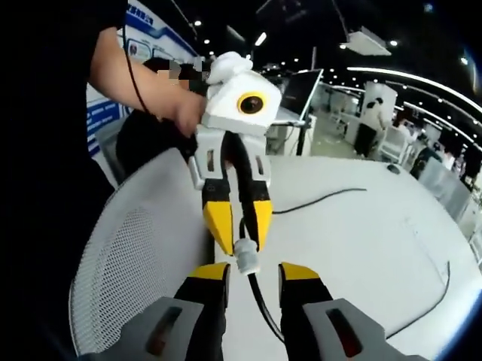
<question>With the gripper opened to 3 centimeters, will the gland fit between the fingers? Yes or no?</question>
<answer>yes</answer>
